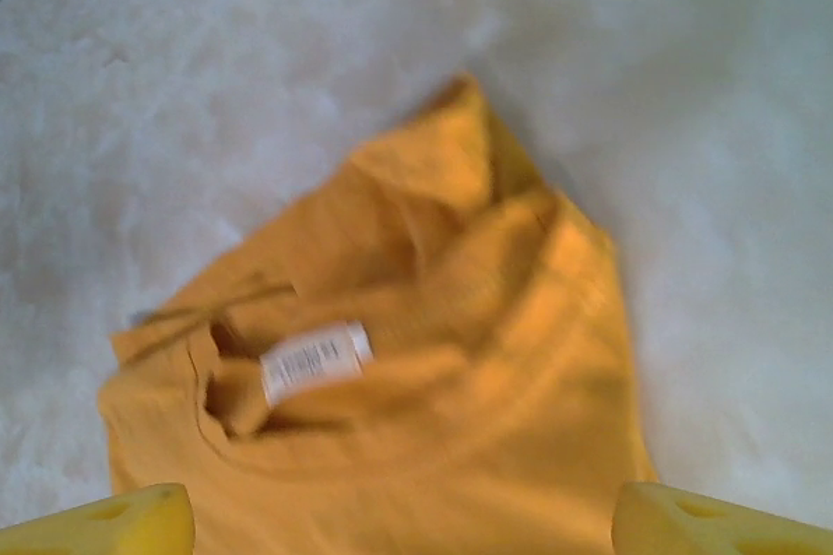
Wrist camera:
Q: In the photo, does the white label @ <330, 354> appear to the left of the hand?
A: Yep
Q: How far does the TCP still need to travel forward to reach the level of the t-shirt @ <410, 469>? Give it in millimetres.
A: 82
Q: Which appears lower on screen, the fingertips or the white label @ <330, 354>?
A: The fingertips
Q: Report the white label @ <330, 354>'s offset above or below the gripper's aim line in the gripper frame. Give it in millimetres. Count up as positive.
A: -26
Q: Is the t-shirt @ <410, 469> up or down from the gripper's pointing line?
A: down
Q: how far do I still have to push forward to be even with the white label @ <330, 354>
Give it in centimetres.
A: 9.6
